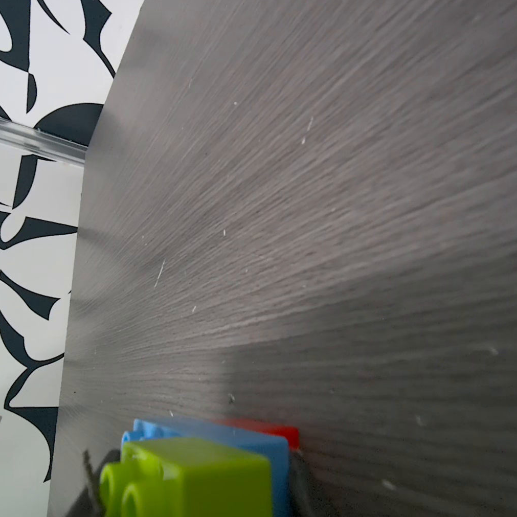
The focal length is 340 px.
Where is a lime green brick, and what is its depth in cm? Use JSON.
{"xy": [188, 489], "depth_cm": 6.4}
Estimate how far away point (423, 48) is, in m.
0.09
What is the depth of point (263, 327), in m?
0.13
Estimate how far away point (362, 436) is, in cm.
8.9
